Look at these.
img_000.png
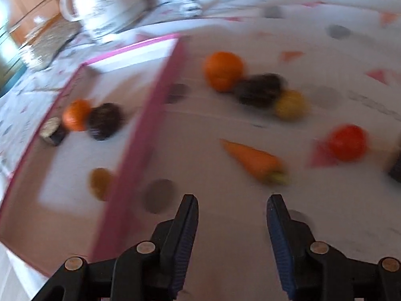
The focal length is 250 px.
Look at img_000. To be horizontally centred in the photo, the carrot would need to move left.
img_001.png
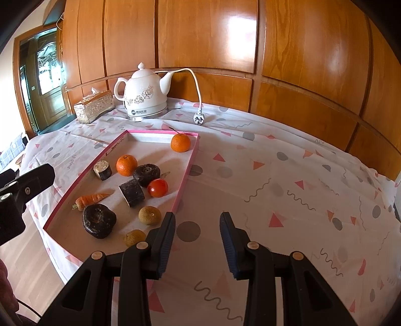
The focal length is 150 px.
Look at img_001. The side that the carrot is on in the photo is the left.
